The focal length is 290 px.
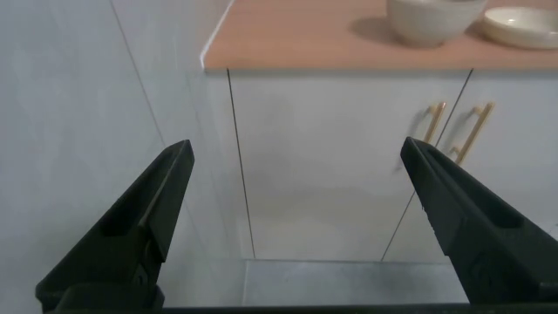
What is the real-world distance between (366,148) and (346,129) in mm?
61

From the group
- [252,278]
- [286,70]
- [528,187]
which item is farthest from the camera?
[252,278]

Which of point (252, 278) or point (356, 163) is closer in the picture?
point (356, 163)

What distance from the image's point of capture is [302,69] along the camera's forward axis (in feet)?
1.328

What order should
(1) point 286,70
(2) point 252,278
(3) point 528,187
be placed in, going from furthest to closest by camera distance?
(2) point 252,278
(3) point 528,187
(1) point 286,70

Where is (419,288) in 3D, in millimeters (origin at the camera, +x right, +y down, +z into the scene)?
(450, 407, 898)

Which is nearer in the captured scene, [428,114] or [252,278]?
[428,114]

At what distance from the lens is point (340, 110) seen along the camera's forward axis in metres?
0.452

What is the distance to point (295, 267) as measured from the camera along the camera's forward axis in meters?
0.947

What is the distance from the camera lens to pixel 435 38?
0.422 metres

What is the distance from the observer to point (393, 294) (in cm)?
88.8

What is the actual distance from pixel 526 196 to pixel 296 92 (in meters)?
0.550

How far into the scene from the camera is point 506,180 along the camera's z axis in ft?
1.846

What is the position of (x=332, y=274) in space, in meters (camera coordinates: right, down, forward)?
(0.178, 0.374, 0.932)

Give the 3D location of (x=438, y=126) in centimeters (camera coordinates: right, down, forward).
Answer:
(26.7, -5.6, 47.4)

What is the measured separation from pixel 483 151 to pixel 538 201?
0.224 meters

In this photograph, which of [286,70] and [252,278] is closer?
[286,70]

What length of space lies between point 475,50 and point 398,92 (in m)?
0.130

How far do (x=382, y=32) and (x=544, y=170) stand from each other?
414mm

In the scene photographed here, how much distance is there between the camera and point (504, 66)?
0.398 m

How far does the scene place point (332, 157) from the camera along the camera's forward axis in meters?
0.524

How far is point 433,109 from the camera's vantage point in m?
0.450

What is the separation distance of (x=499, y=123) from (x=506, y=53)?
0.375 feet
